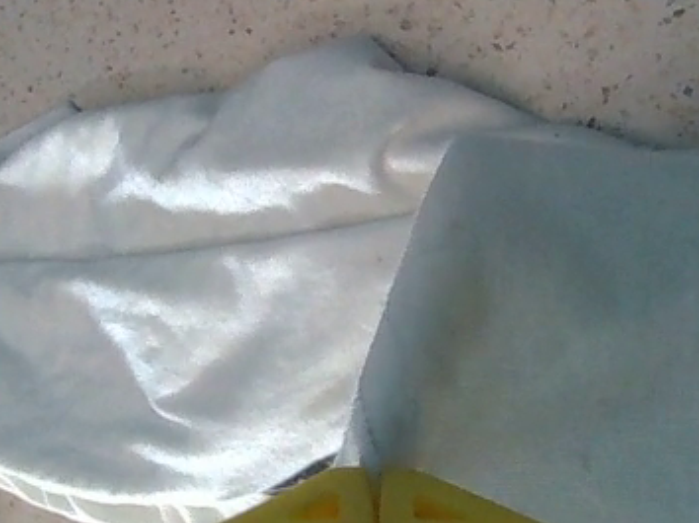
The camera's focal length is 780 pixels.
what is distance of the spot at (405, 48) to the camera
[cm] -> 24.3 cm.
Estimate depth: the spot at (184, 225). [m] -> 0.303 m.
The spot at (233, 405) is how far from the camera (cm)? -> 29.2 cm.
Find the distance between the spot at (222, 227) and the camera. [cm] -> 29.1 cm.
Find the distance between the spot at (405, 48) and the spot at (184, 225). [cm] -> 11.5 cm.
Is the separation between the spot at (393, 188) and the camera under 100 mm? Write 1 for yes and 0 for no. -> 0
